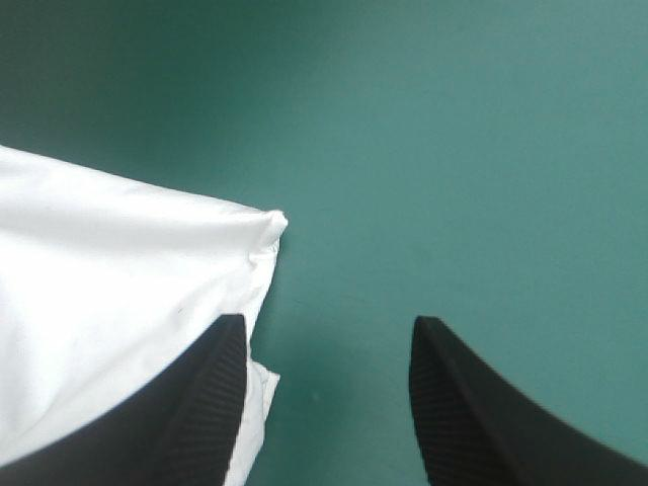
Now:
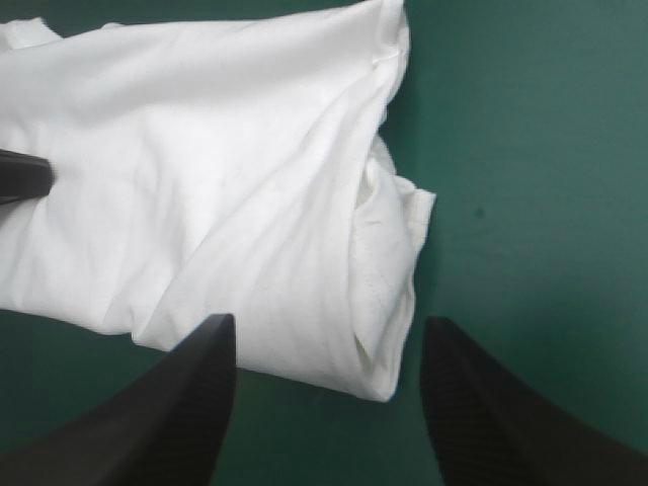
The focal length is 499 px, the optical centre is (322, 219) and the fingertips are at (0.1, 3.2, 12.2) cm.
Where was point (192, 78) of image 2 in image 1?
[58, 223]
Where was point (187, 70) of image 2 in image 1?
[55, 215]
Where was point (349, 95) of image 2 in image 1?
[227, 285]
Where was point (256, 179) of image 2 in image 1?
[118, 348]
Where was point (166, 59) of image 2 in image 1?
[32, 197]
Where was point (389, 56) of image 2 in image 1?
[265, 255]
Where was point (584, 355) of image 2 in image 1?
out of view
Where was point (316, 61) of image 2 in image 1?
[197, 242]
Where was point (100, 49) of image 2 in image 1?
out of view
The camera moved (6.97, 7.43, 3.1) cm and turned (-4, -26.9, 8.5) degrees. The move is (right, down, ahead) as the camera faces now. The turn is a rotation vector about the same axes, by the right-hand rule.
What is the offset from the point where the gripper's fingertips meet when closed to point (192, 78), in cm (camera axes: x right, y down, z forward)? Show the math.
Match in image 1: (58, 223)
Lens distortion: small
Corrected for the turn = (58, 223) rotated by (4, 26.9, -8.5) degrees = (313, 207)
Parallax in y = 207 - 78 = 129 px
Pixels from centre = 207 - 219 = -12 px
Depth = (focal length × move down - pixels from centre × move ahead) / parallax = (499 × 7.43 - (-12) × 3.1) / 129 = (3707.57 - (-37.2)) / 129 = 3744.77 / 129 = 29.0 cm
Right of the camera = (x - centre x) × depth / focal length = (192 - 322) × 29.0 / 499 = -7.6 cm
Down from the camera = (y - centre y) × depth / focal length = (78 - 219) × 29.0 / 499 = -8.2 cm
From the fingertips = (right, down, depth) - fingertips = (-7.6, -8.2, 29.0) - (0.1, 3.2, 12.2) = (-7.7, -11.4, 16.8) cm
Between the fingers? no
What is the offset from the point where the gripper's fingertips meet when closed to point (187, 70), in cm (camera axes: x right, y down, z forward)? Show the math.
Match in image 1: (55, 215)
Lens distortion: small
Corrected for the turn = (55, 215) rotated by (4, 26.9, -8.5) degrees = (310, 201)
Parallax in y = 201 - 70 = 131 px
Pixels from centre = 201 - 219 = -18 px
Depth = (focal length × move down - pixels from centre × move ahead) / parallax = (499 × 7.43 - (-18) × 3.1) / 131 = (3707.57 - (-55.8)) / 131 = 3763.37 / 131 = 28.7 cm
Right of the camera = (x - centre x) × depth / focal length = (187 - 322) × 28.7 / 499 = -7.8 cm
Down from the camera = (y - centre y) × depth / focal length = (70 - 219) × 28.7 / 499 = -8.6 cm
From the fingertips = (right, down, depth) - fingertips = (-7.8, -8.6, 28.7) - (0.1, 3.2, 12.2) = (-7.9, -11.8, 16.5) cm
Between the fingers? no
